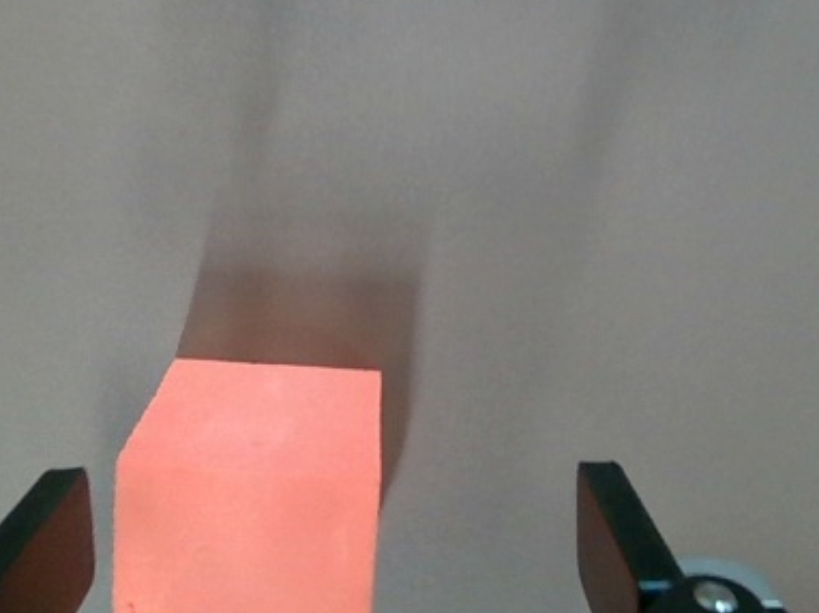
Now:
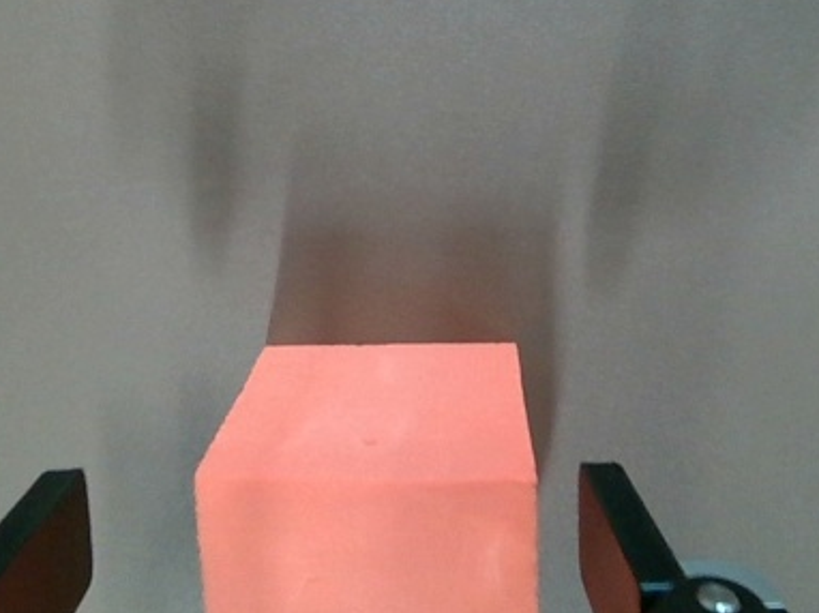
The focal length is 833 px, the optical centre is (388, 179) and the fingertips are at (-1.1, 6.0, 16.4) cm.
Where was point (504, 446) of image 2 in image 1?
[360, 453]
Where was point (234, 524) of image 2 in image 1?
[144, 501]
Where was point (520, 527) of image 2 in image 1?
[364, 515]
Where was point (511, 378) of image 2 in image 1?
[372, 399]
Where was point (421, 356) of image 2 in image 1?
[302, 376]
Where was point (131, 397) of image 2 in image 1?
[68, 394]
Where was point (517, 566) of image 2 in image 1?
[359, 546]
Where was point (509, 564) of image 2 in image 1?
[353, 544]
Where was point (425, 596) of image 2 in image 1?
[288, 565]
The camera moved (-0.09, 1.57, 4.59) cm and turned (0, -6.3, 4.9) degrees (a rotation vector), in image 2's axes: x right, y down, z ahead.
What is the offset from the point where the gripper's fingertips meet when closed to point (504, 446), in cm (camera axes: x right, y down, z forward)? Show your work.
Same point in image 1: (360, 453)
Lens distortion: small
With the camera's turn undone = (360, 453) rotated by (0, 6.3, -4.9) degrees = (475, 452)
Shift in x = 475 - 504 = -29 px
Pixels from centre = 475 - 388 = 87 px
Depth = (focal length * move right - pixels from centre * move ahead) / shift = (833 * (-0.09) - 87 * 4.59) / (-29) = (-74.97 - 399.33) / (-29) = -474.3 / (-29) = 16.4 cm
Right of the camera = (x - centre x) * depth / focal length = (504 - 388) * 16.4 / 833 = 2.3 cm
Down from the camera = (y - centre y) * depth / focal length = (446 - 179) * 16.4 / 833 = 5.3 cm
Offset = (right, down, depth) - fingertips = (2.3, 5.3, 16.4) - (-1.1, 6.0, 16.4) = (3.4, -0.7, 0.0) cm
Would closing now pinch that exact spot? maybe
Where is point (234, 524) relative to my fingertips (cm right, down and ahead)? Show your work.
Same point in image 1: (144, 501)
Lens distortion: small
With the camera's turn undone = (144, 501) rotated by (0, 6.3, -4.9) degrees = (268, 509)
Shift in x = 268 - 234 = 34 px
Pixels from centre = 268 - 388 = -120 px
Depth = (focal length * move right - pixels from centre * move ahead) / shift = (833 * (-0.09) - (-120) * 4.59) / 34 = (-74.97 - (-550.8)) / 34 = 475.83 / 34 = 14.0 cm
Right of the camera = (x - centre x) * depth / focal length = (234 - 388) * 14.0 / 833 = -2.6 cm
Down from the camera = (y - centre y) * depth / focal length = (524 - 179) * 14.0 / 833 = 5.8 cm
Offset = (right, down, depth) - fingertips = (-2.6, 5.8, 14.0) - (-1.1, 6.0, 16.4) = (-1.5, -0.2, -2.4) cm
Would closing now pinch that exact spot? yes
